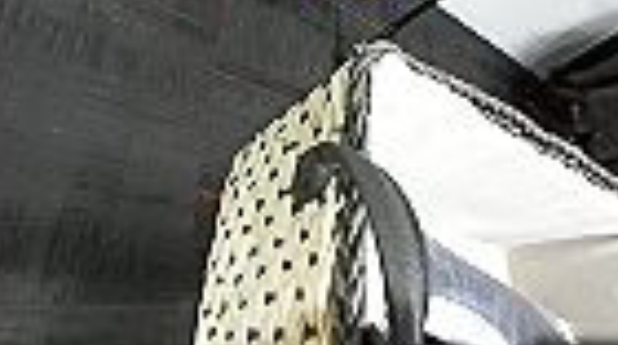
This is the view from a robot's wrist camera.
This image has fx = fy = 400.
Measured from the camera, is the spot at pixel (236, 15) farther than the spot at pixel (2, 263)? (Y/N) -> Y.
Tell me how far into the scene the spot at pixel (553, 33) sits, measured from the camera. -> Approx. 173.4 cm.
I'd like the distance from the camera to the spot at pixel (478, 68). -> Approx. 189.2 cm.
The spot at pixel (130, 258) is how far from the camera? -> Approx. 78.3 cm.
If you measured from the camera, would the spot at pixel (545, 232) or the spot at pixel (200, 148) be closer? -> The spot at pixel (545, 232).
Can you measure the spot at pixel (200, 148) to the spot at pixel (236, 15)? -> Approx. 41.7 cm.
